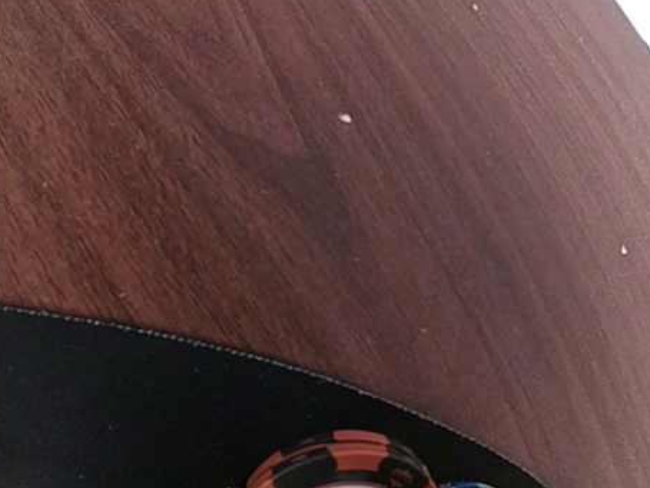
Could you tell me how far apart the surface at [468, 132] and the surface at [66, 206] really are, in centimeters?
about 11.8 cm
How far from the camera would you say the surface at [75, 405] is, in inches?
about 3.5 in
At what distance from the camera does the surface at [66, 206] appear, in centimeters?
about 9.9 cm
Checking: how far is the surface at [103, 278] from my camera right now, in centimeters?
about 9.9 cm
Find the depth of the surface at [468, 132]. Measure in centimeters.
about 14.7 cm
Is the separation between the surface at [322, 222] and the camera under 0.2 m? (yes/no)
yes
